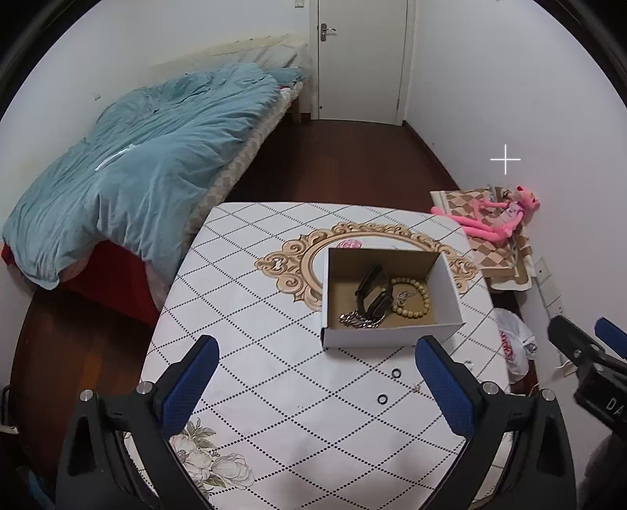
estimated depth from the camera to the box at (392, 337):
27.7 cm
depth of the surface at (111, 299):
53.6 cm
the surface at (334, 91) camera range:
184.9 cm
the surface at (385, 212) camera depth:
49.0 cm
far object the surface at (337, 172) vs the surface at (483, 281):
the surface at (337, 172)
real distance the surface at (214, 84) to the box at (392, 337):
186.2 cm
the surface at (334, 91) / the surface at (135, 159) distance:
215.7 cm
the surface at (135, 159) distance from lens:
35.5 cm
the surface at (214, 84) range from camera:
122.8 cm
